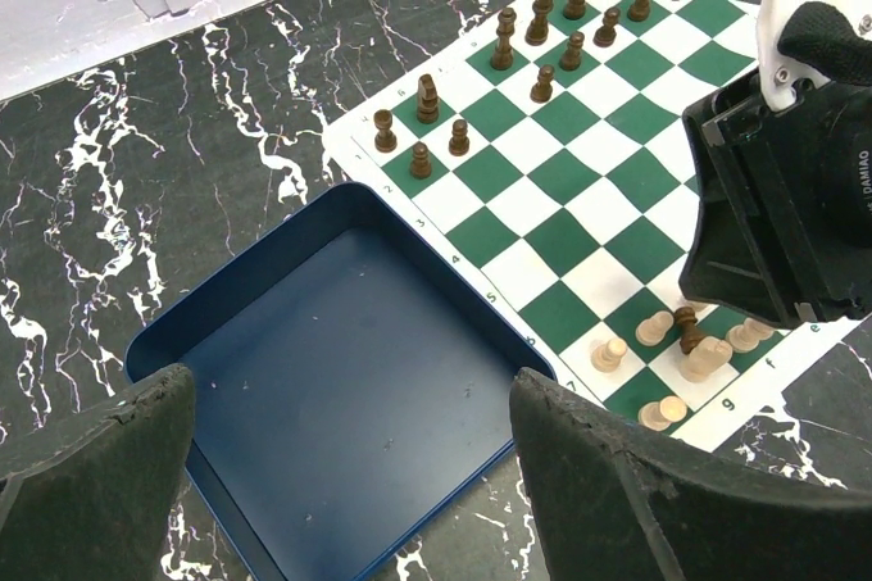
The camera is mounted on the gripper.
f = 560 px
Tell me whether the jaws would still fall short of the dark brown pawn near (605, 32) once pushed 60 centimetres along their axis.
[A] No
[B] Yes
[A] No
hmm, the dark brown pawn near (605, 32)... left of my hand or right?
[A] left
[B] right
[B] right
How far must I push the gripper forward so the fingertips line up with the blue tray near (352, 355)?
[A] 6.2 centimetres
[B] 12.6 centimetres
[C] 25.8 centimetres
[D] 3.0 centimetres
[B] 12.6 centimetres
